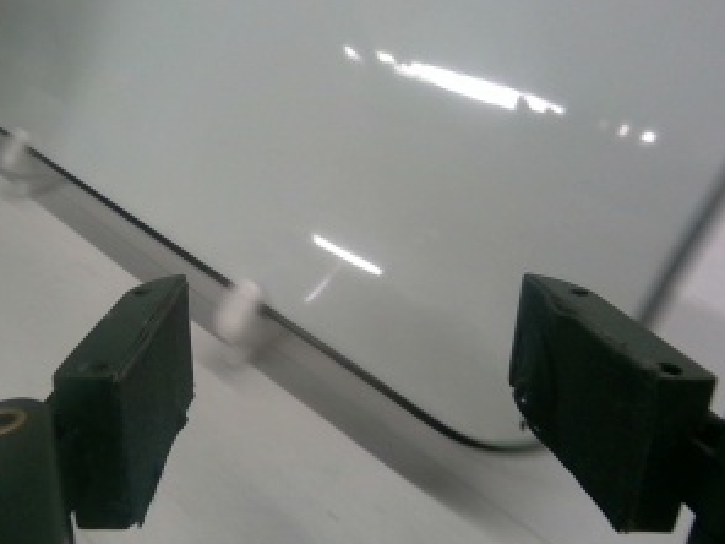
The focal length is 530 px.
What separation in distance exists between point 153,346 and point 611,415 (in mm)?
67

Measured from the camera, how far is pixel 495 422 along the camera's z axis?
0.527 feet

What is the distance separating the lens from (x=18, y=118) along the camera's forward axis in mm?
265

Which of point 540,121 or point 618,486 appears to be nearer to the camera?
point 618,486

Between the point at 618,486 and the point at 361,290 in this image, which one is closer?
the point at 618,486

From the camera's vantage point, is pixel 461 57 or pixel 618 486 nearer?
pixel 618 486

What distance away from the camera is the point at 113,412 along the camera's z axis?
6.5 centimetres

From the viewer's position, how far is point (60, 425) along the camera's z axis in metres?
0.065

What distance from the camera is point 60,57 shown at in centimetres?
25.6

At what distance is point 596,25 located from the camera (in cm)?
16.1

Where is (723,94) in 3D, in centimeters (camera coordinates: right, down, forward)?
(9.3, -4.6, 14.9)

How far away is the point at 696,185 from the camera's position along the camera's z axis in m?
0.149

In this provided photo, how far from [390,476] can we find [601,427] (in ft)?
0.371

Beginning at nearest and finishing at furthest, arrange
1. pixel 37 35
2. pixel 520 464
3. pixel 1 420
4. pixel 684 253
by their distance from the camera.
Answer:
pixel 1 420
pixel 684 253
pixel 520 464
pixel 37 35

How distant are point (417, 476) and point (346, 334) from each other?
0.179 ft

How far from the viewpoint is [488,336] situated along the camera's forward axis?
16.4 centimetres

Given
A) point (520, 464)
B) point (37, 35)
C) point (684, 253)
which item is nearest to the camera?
point (684, 253)

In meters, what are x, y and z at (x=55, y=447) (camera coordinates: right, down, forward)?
(-0.036, 0.020, 0.058)

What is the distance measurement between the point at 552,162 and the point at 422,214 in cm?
4.0

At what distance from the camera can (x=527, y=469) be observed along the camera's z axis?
191 mm

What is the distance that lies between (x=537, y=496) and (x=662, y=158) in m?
0.112

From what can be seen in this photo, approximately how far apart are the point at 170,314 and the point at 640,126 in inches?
5.36

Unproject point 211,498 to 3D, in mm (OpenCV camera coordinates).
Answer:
(-49, 74, 168)
